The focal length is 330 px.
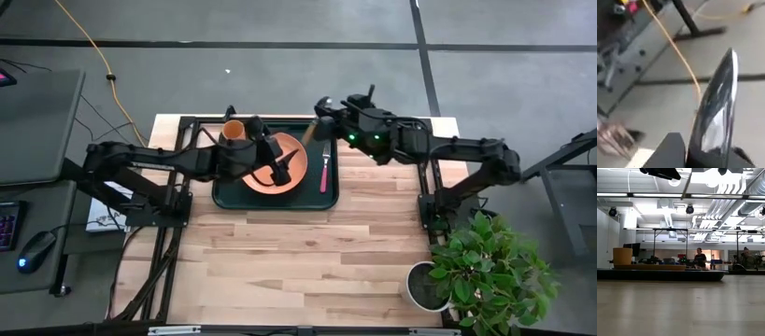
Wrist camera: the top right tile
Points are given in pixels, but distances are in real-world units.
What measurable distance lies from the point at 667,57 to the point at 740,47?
909mm

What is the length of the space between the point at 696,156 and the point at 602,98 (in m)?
3.50

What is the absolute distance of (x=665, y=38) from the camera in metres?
3.92

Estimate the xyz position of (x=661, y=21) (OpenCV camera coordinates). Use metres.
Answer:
(-0.253, -0.805, 4.338)

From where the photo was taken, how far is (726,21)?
3389mm

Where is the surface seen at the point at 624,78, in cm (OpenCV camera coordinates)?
(-62.4, -6.1, 360.0)

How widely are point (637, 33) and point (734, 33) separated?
1509 mm

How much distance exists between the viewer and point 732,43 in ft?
9.71

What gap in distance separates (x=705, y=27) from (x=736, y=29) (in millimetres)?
510

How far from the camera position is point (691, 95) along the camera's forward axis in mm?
2640

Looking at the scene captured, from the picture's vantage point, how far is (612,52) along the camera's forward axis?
12.015ft

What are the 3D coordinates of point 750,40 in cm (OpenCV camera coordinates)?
(57.4, -36.4, 284.4)

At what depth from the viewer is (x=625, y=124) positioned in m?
2.83

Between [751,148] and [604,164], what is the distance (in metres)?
1.17

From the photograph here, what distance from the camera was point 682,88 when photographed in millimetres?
2806

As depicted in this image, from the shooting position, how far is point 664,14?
15.020ft

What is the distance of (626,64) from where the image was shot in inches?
148.77
